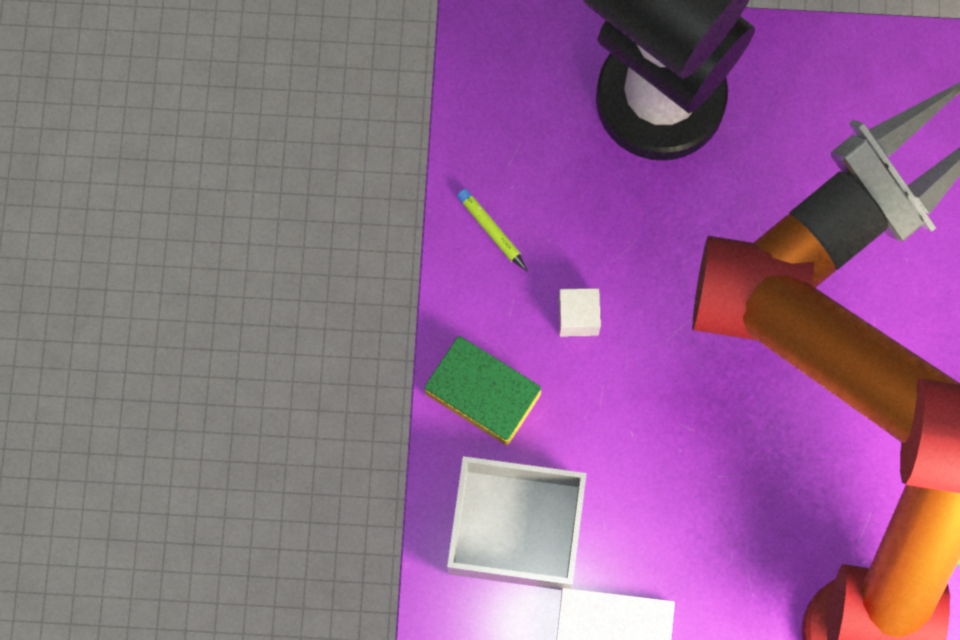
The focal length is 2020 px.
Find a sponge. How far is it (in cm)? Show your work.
Pixel: (482, 390)
Opposite edges: (440, 363), (525, 417)
Span in the image = sqrt((525 - 440)^2 + (417 - 363)^2) = 101 px
True span: about 10.4 cm
Distance = focal length * true span / span in the image = 2020 * 10.4 / 101 = 208.0 cm
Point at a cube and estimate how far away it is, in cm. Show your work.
Pixel: (579, 312)
Opposite edges: (580, 289), (580, 335)
Span in the image = 335 - 289 = 46 px
True span: about 4.7 cm
Distance = focal length * true span / span in the image = 2020 * 4.7 / 46 = 206.4 cm
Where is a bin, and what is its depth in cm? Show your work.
Pixel: (516, 523)
Opposite edges: (455, 515), (578, 532)
Span in the image = sqrt((578 - 455)^2 + (532 - 515)^2) = 124 px
True span: about 12.6 cm
Distance = focal length * true span / span in the image = 2020 * 12.6 / 124 = 205.3 cm
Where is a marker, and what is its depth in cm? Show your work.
Pixel: (491, 228)
Opposite edges: (460, 191), (527, 271)
Span in the image = sqrt((527 - 460)^2 + (271 - 191)^2) = 104 px
True span: about 11.2 cm
Distance = focal length * true span / span in the image = 2020 * 11.2 / 104 = 217.5 cm
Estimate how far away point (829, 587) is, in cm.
201.0
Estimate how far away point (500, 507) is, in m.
2.06
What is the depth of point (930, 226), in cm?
185.8
